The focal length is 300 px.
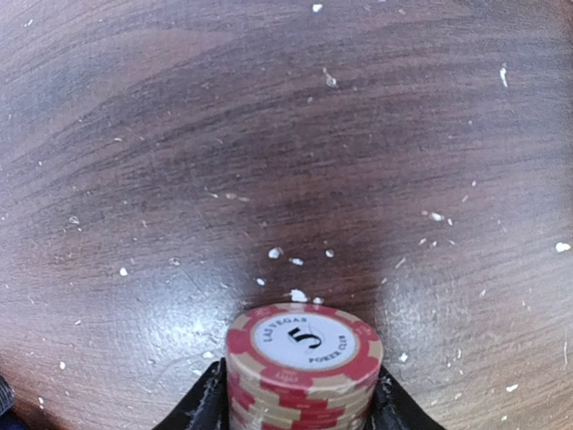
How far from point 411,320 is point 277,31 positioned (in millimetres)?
101

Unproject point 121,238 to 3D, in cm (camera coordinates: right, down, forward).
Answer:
(-5.8, 0.9, 9.3)

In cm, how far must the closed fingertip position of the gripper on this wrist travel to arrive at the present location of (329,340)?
2.9

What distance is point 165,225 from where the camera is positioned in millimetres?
91

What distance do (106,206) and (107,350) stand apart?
0.196ft

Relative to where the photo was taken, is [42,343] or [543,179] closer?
[543,179]

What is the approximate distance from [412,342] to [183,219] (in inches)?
3.37

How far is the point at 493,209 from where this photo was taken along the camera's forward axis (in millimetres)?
85

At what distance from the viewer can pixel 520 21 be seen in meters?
0.075

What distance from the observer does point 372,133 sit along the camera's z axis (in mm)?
84

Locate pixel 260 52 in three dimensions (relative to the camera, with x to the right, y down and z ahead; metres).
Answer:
(-0.009, -0.049, 0.083)

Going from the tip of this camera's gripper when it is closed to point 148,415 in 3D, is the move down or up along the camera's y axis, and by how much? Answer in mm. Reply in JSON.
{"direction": "down", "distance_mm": 34}

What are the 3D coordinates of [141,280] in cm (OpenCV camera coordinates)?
(-5.2, 2.3, 9.4)

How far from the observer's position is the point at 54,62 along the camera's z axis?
8.6 cm

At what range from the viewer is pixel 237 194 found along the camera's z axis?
0.291ft

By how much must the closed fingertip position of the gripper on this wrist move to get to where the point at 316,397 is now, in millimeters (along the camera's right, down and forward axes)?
(4, -14, -33)

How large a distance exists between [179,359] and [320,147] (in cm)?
8.8

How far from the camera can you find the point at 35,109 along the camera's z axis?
0.089 metres

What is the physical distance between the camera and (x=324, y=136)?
0.280 ft

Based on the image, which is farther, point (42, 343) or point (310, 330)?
point (42, 343)

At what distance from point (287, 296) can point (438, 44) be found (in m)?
0.094

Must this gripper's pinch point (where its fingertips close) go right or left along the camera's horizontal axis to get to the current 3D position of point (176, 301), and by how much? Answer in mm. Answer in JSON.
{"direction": "left", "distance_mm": 40}

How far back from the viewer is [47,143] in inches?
3.55

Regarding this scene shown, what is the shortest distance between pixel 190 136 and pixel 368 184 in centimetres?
5.5
